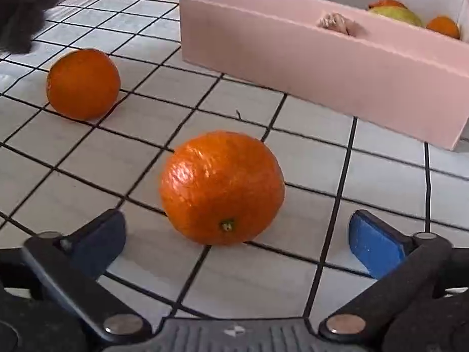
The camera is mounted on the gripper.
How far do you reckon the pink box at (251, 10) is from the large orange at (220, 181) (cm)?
Best guess: 13.3 cm.
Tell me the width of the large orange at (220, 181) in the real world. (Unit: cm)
4.6 cm wide.
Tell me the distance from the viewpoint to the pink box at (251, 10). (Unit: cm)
Estimated at 22.4 cm.
